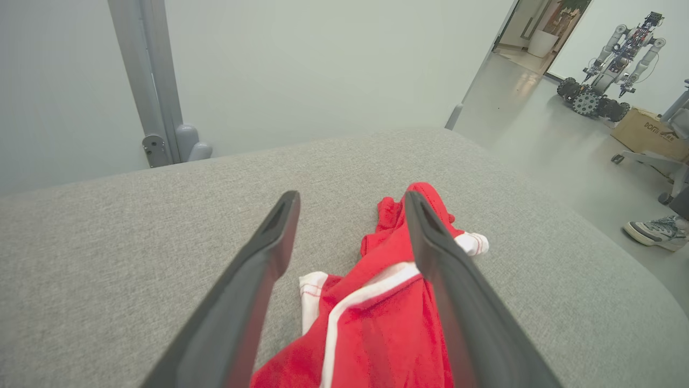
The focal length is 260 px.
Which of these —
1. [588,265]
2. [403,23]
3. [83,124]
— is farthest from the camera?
[403,23]

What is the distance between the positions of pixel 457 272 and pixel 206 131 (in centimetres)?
63.4

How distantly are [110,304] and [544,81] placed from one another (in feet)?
13.777

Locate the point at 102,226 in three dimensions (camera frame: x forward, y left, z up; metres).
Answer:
(0.206, 0.197, -0.033)

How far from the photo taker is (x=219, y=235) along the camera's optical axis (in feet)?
0.721

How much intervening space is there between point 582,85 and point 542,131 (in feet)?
4.069

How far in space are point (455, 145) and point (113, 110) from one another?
610 millimetres

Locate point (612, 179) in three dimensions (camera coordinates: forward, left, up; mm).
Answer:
(1467, -1559, 38)

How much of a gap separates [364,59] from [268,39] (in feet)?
0.853

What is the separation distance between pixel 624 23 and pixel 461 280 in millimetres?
4065

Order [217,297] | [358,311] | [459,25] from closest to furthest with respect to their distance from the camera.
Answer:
[217,297]
[358,311]
[459,25]

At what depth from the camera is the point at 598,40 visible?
269.7 centimetres

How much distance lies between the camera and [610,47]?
92.15 inches

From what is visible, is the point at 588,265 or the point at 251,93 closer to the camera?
the point at 588,265

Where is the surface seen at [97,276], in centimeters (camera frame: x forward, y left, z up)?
(17.3, 17.0, -6.3)

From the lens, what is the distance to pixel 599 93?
7.652ft

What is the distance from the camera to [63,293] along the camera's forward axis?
160 millimetres

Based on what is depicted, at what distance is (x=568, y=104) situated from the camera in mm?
2537

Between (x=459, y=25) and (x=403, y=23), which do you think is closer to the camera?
(x=403, y=23)

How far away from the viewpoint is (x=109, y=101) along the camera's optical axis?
0.434 m

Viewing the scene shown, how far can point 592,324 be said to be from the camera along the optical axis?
24.5cm

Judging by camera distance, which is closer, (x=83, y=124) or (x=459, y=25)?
(x=83, y=124)

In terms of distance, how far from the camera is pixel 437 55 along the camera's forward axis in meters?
0.818
